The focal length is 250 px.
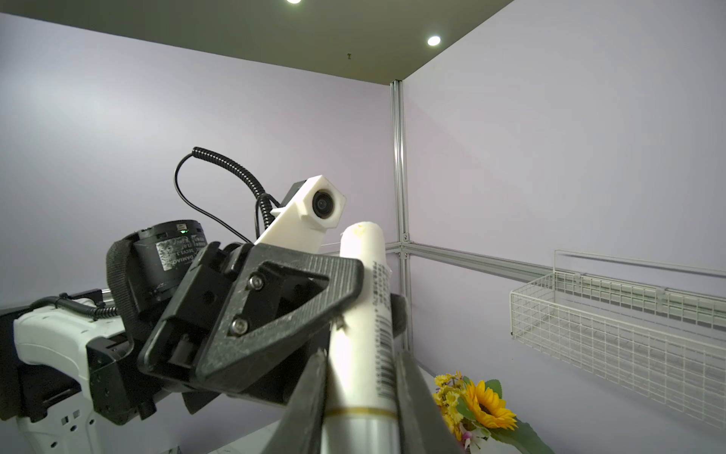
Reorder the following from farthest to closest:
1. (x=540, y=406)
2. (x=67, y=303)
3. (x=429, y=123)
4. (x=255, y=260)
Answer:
(x=429, y=123) > (x=540, y=406) > (x=67, y=303) > (x=255, y=260)

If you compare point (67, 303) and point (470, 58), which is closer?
point (67, 303)

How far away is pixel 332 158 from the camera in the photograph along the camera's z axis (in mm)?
817

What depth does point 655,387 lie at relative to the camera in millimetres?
407

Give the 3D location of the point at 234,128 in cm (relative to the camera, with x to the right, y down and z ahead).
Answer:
(-33.3, -23.2, 68.3)

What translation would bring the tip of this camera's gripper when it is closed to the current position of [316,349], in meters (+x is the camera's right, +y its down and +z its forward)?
(-0.022, 0.009, 0.033)

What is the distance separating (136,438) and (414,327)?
831 mm

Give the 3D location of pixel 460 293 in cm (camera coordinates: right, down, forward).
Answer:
(30.1, 19.6, 75.2)

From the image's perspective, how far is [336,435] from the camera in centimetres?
6.9

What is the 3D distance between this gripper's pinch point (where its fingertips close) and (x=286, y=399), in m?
0.06

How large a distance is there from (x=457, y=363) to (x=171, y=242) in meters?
0.84

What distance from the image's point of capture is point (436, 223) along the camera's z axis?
0.81 meters

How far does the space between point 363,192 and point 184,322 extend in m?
0.78

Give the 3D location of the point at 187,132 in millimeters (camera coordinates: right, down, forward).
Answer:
(-427, -208, 635)

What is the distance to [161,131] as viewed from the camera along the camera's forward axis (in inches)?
24.05

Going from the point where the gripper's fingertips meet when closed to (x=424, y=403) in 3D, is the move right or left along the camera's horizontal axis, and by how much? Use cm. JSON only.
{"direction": "right", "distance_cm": 1.7}

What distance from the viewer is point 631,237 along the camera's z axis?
0.42 meters

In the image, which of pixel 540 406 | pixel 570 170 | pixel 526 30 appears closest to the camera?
pixel 570 170

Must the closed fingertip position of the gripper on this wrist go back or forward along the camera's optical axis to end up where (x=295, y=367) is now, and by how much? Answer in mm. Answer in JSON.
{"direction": "forward", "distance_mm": 36}

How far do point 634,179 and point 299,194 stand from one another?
1.760 feet

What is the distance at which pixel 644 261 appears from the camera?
1.330 feet

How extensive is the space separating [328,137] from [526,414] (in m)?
0.86

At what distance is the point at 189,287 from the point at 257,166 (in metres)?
0.65

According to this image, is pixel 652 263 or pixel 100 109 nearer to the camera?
pixel 652 263

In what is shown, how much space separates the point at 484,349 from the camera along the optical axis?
697 millimetres

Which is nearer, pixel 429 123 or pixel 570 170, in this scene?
pixel 570 170

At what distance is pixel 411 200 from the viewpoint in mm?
911
